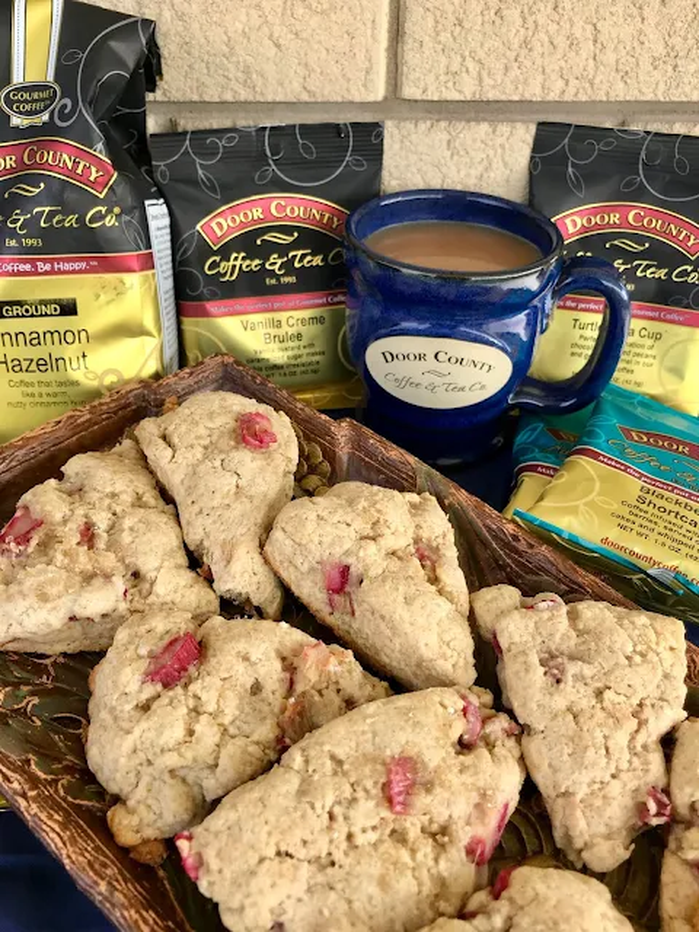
**Question:** Before I pick it up, is the mug handle at (602, 348) wider than 0.05 m?
[A] No
[B] Yes
**Answer:** [A] No

**Question:** For a two-finger grasp, how wide is the blue ceramic coffee mug at (468, 328)?
[A] 0.121 m
[B] 0.085 m
[C] 0.060 m
**Answer:** [A] 0.121 m

**Question:** Out of the blue ceramic coffee mug at (468, 328) and the scone at (206, 711), which is closer in?
[A] the blue ceramic coffee mug
[B] the scone
**Answer:** [B] the scone

**Question:** How long would the mug handle at (602, 348) be if I held it up to a ruler?
[A] 0.127 m
[B] 0.070 m
**Answer:** [B] 0.070 m

**Question:** How far off is the foil coffee packet at (268, 246) from the blue ceramic coffee mug at (468, 328)?
[A] 0.068 m
[B] 0.112 m
**Answer:** [B] 0.112 m

**Question:** How long do you think the coffee mug logo at (439, 370) is?
[A] 0.102 m
[B] 0.063 m
[C] 0.165 m
[D] 0.268 m
**Answer:** [B] 0.063 m

